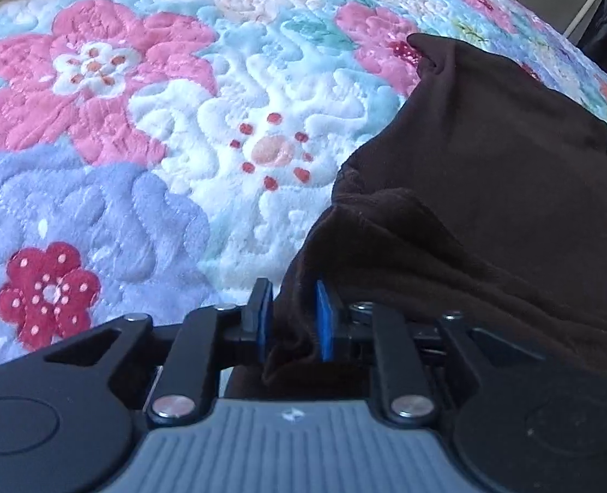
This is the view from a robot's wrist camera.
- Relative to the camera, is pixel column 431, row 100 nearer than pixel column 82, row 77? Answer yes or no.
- no
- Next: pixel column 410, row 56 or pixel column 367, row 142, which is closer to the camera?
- pixel column 367, row 142
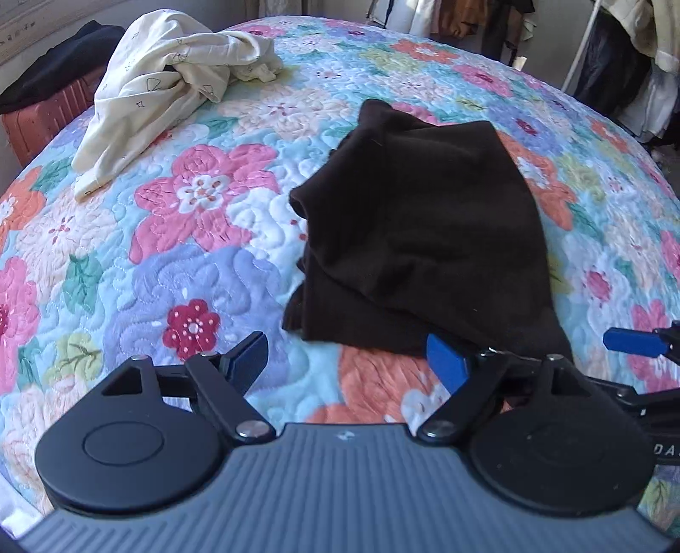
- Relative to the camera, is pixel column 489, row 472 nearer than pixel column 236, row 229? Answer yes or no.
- yes
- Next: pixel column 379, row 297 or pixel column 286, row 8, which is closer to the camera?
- pixel column 379, row 297
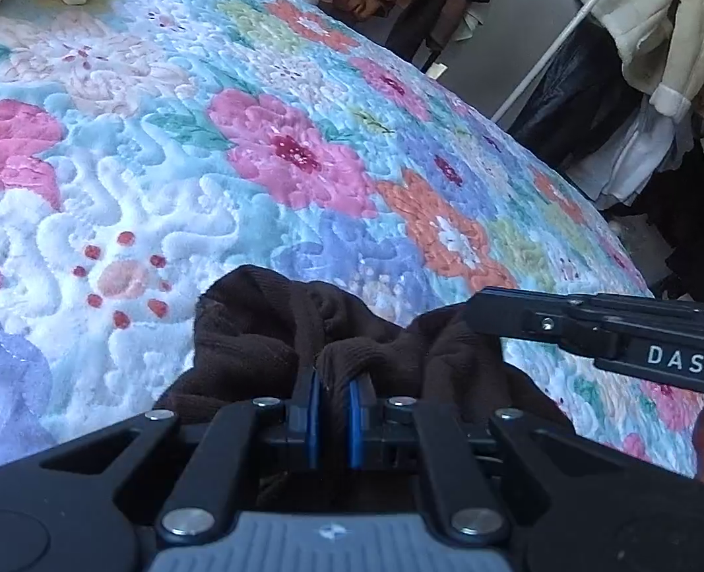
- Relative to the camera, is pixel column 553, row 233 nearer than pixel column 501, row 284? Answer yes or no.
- no
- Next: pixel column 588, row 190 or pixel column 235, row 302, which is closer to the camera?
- pixel column 235, row 302
